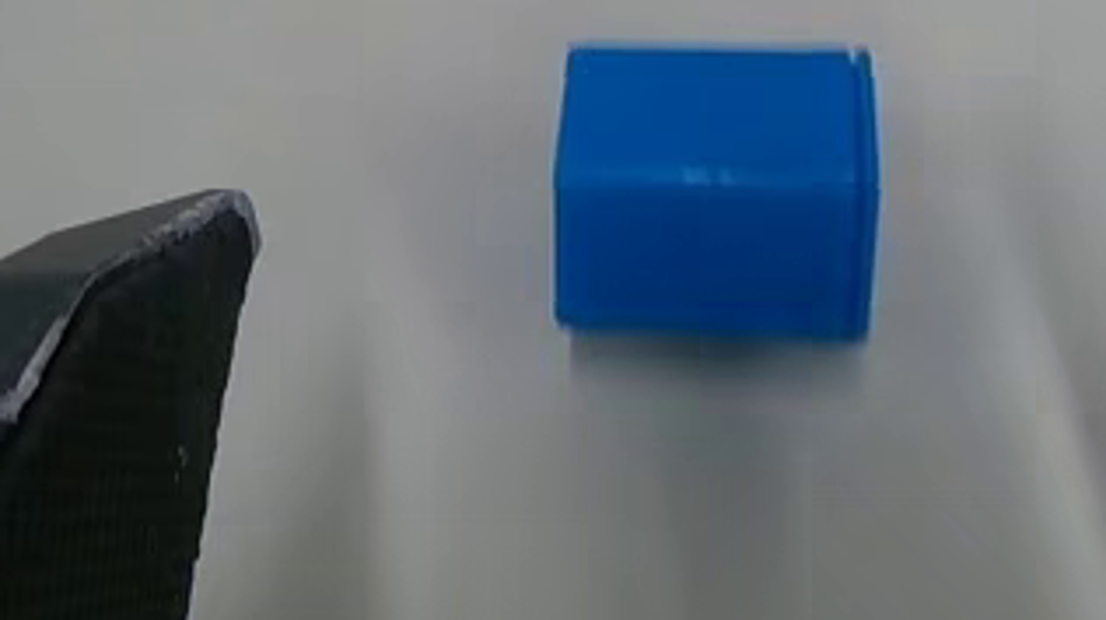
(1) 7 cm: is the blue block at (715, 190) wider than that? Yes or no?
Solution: No
